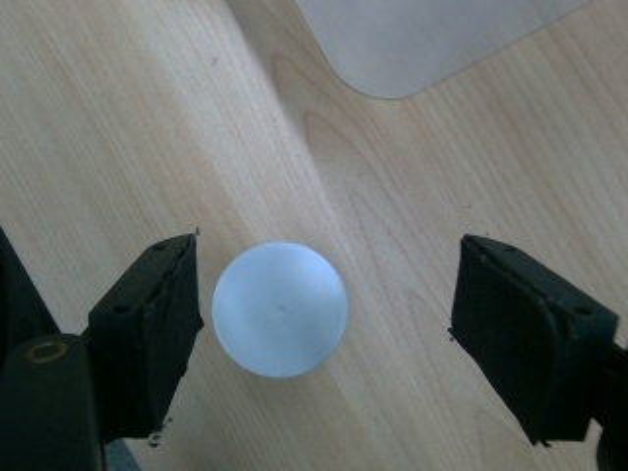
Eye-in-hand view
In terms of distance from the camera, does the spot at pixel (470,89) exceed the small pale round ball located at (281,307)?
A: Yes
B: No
A: Yes
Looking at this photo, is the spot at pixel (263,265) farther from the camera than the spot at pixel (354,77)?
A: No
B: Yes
A: No
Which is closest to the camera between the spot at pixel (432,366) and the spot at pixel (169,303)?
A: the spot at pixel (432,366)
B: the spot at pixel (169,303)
B: the spot at pixel (169,303)
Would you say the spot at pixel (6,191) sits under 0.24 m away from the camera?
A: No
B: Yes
B: Yes
